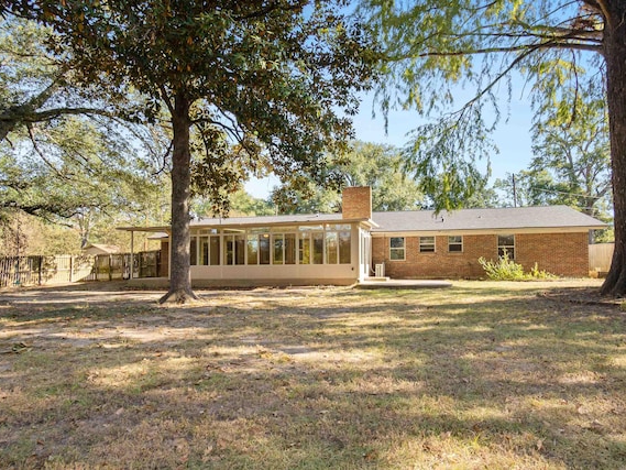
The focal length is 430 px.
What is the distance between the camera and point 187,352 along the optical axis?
18.1 feet

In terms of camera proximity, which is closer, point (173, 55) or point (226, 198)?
point (173, 55)

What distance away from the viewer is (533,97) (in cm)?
1324

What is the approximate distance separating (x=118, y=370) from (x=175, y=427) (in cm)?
194

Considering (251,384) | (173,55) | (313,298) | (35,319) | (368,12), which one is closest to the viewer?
(251,384)

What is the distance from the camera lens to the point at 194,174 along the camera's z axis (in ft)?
44.7

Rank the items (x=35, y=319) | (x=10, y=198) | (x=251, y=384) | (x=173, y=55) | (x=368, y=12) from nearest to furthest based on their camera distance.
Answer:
(x=251, y=384)
(x=173, y=55)
(x=35, y=319)
(x=368, y=12)
(x=10, y=198)

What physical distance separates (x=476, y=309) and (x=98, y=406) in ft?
25.2

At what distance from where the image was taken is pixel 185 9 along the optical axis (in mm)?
6174

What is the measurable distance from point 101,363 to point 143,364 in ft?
1.71

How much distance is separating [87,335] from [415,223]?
17686 mm

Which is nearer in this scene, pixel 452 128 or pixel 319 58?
pixel 319 58

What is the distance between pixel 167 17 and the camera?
19.4 ft

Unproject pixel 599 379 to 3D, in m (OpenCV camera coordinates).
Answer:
(2.70, 1.36, 3.99)

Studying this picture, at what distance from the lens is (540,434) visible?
2.82 m

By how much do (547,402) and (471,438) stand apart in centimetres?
109

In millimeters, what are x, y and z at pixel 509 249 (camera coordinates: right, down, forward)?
(9476, 686, 20421)

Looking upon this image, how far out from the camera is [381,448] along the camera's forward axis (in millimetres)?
2648

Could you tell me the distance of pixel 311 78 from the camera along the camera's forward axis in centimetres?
969

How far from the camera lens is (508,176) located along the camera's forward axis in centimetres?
4619

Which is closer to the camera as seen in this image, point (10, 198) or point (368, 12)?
point (368, 12)

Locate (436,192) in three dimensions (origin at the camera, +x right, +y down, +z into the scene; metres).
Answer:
(3.52, -1.23, 12.15)

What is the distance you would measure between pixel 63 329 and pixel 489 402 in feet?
23.6
